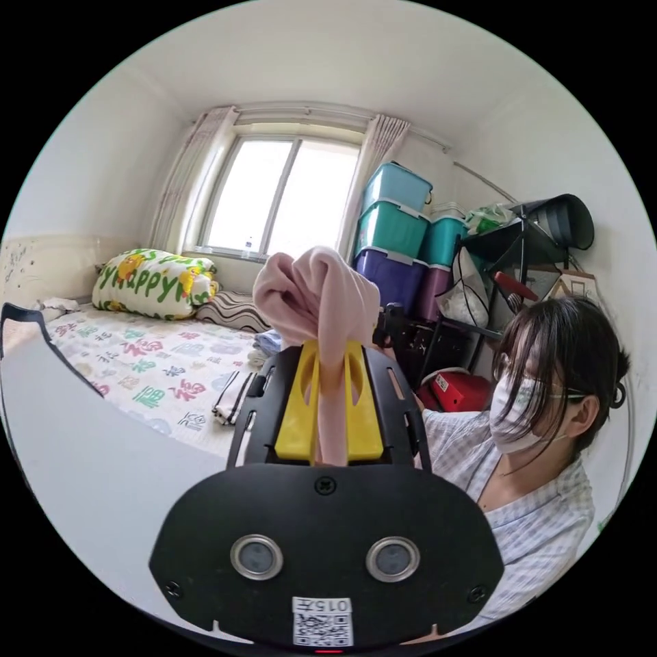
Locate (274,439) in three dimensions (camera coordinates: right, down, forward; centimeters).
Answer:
(-2.1, 4.0, 6.4)

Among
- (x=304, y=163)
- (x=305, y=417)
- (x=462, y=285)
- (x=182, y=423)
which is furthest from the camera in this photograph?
(x=304, y=163)

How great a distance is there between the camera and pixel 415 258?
3.434 ft

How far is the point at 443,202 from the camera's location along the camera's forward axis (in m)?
1.27

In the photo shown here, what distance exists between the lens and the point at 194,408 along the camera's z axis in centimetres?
46.4

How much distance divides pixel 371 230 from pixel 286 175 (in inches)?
49.55

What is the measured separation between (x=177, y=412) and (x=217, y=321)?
38.30 inches

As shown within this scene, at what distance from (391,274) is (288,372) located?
1074 mm

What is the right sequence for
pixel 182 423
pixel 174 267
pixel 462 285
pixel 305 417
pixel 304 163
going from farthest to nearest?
pixel 304 163
pixel 174 267
pixel 462 285
pixel 182 423
pixel 305 417

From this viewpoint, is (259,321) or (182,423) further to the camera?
(259,321)

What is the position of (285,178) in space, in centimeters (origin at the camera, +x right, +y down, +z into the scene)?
(-45.5, -154.1, 150.5)

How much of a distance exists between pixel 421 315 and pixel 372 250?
1.630ft

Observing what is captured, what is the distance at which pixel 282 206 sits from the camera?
158.9cm

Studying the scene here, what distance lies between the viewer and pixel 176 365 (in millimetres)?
628

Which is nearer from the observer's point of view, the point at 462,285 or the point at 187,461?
the point at 187,461

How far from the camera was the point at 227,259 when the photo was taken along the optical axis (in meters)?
1.51

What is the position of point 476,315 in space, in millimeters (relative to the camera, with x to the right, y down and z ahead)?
(667, -87, 731)

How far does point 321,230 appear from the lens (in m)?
1.65

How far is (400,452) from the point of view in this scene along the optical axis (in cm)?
5.9

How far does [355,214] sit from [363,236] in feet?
0.89

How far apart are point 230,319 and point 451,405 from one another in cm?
146.4

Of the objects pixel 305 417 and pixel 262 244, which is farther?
pixel 262 244

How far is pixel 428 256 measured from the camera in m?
1.06
